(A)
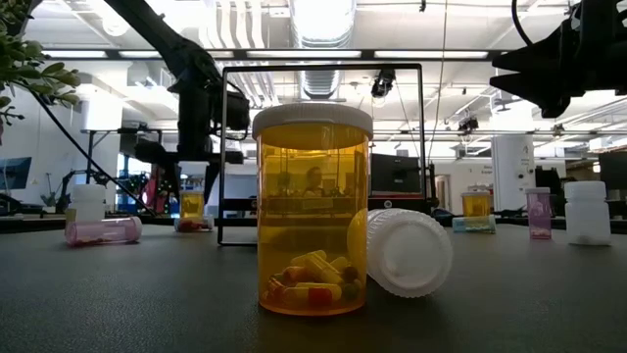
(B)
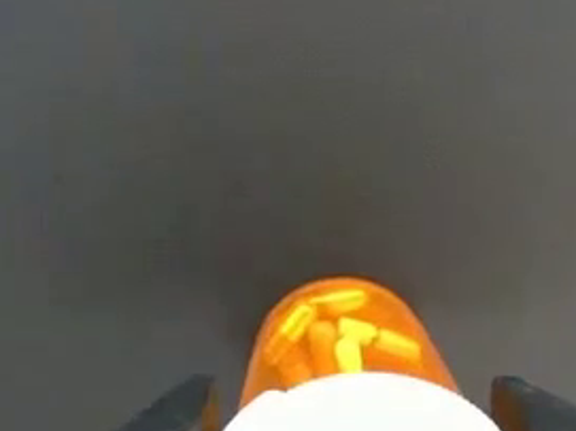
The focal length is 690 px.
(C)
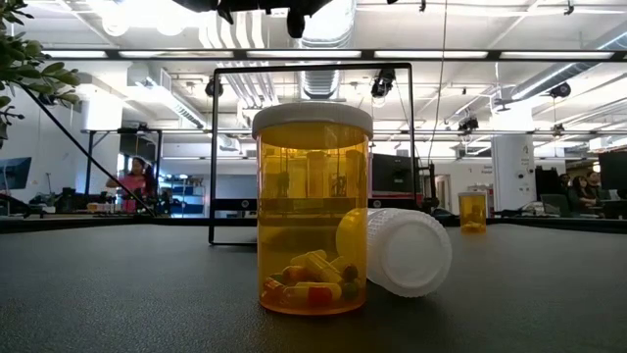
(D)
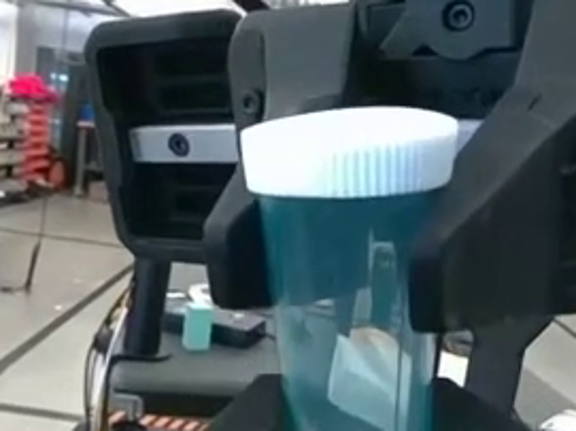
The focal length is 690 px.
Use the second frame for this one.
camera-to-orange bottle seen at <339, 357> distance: 108 mm.
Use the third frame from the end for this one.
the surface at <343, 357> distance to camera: 107 mm.
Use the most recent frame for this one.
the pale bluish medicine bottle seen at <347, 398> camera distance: 85 mm.
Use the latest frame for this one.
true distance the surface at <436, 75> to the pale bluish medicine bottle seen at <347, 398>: 95 mm.
